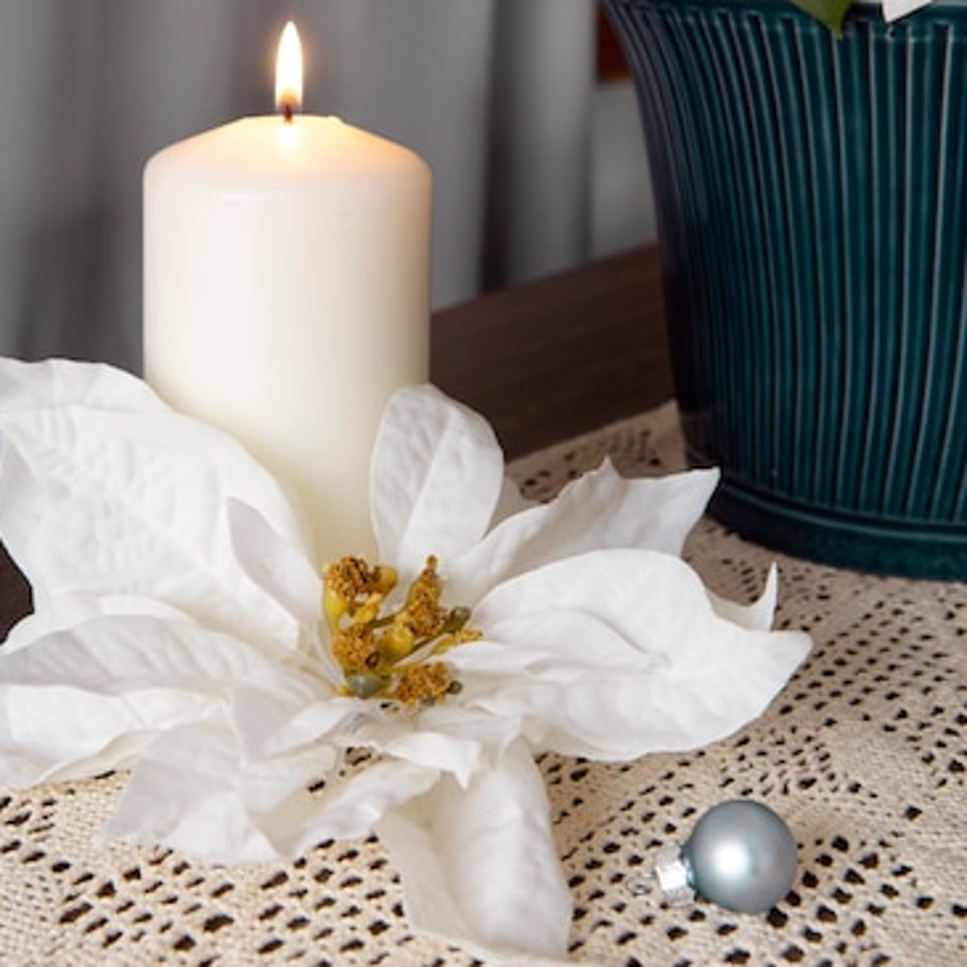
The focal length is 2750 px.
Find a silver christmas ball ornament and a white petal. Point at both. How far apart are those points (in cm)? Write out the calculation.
Silver christmas ball ornament: pixel (732, 859), depth ~ 58.1 cm
White petal: pixel (629, 655), depth ~ 61.0 cm
Offset in the image plane ~ 4.3 cm
Depth offset = 61.0 - 58.1 = 2.9 cm
Total distance = sqrt(offset in the image plane**2 + depth offset**2) = sqrt(4.3**2 + 2.9**2) = 5.2 cm
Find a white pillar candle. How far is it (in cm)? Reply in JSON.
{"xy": [287, 295], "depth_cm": 65.0}
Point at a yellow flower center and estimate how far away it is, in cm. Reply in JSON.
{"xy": [393, 634], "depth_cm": 62.1}
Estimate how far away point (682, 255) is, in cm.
79.0
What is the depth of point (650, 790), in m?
0.64
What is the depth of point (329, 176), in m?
0.65
